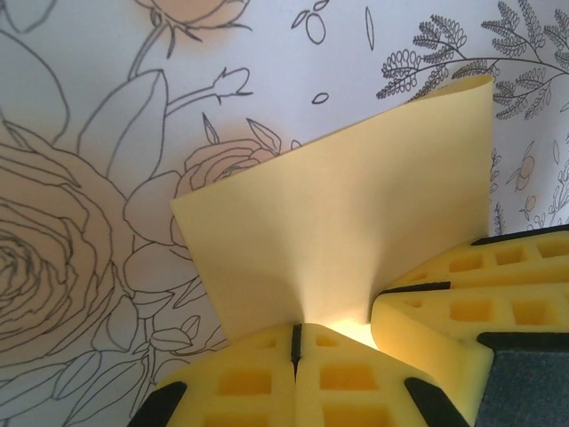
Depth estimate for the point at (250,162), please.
roughly 7.1cm
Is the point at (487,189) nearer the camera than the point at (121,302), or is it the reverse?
the point at (121,302)
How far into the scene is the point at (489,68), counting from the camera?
roughly 10.2cm
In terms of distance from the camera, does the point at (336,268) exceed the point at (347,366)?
yes
